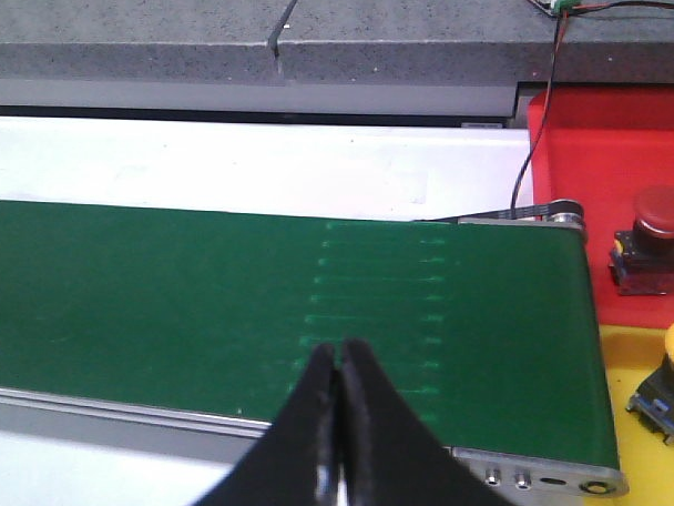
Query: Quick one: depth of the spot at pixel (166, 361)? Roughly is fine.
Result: From the viewpoint of this photo, the spot at pixel (166, 361) is 32 cm away.
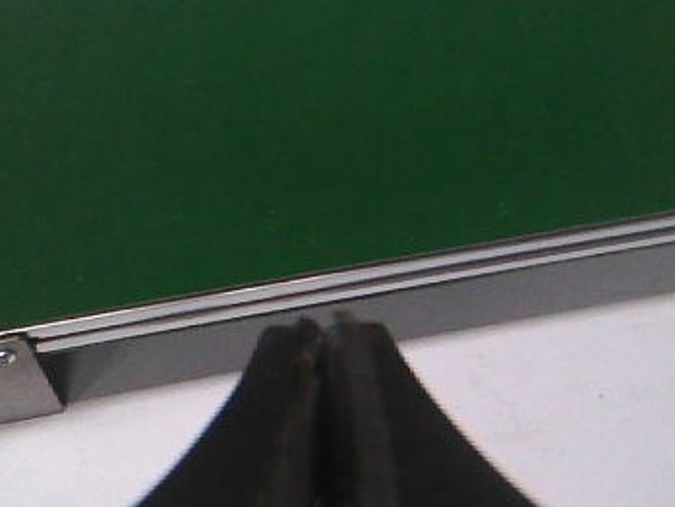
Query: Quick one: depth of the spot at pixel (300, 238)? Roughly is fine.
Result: From the viewpoint of this photo, the spot at pixel (300, 238) is 33 cm away.
